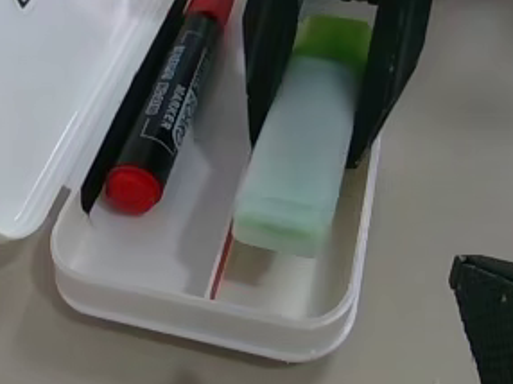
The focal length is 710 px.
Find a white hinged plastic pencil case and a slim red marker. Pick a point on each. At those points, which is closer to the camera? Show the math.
White hinged plastic pencil case: pixel (212, 316), depth ≈ 18.1 cm
Slim red marker: pixel (171, 101), depth ≈ 22.8 cm
Compare the depths: 18.1 < 22.8
Closer: white hinged plastic pencil case
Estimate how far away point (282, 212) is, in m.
0.188
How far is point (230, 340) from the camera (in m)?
0.182
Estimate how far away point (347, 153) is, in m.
0.203
